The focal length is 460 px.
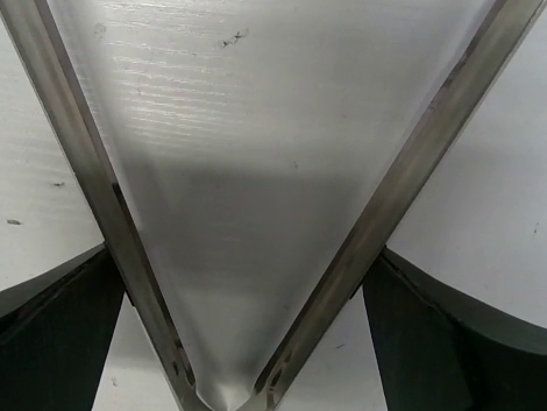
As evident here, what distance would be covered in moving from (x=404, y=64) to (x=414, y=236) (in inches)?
2.17

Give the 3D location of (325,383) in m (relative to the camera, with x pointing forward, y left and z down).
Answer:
(0.176, -0.020, 0.069)

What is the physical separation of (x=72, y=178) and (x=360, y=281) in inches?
3.80

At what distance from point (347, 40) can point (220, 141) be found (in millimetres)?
45

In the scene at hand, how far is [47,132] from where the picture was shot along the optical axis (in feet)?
0.428

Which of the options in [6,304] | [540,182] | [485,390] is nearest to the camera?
[485,390]

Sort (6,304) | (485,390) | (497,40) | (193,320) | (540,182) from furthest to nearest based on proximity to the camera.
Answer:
(193,320), (540,182), (497,40), (6,304), (485,390)

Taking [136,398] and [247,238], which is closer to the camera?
[247,238]

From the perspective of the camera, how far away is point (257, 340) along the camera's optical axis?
0.166 meters

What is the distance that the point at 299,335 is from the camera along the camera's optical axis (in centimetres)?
16.0

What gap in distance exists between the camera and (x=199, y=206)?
0.466 feet

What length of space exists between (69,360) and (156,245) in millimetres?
50

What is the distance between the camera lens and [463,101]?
0.127 metres

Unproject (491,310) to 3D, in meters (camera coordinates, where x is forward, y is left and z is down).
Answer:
(0.092, -0.044, 0.021)

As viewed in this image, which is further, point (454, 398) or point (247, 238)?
point (247, 238)

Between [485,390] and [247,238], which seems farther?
[247,238]

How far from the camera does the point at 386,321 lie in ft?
0.400

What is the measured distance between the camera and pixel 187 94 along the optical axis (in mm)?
127

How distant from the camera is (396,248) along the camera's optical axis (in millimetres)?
151

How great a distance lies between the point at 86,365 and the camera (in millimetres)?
115

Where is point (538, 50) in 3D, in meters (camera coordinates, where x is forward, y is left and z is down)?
(0.124, -0.072, -0.042)

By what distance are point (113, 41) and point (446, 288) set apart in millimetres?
105
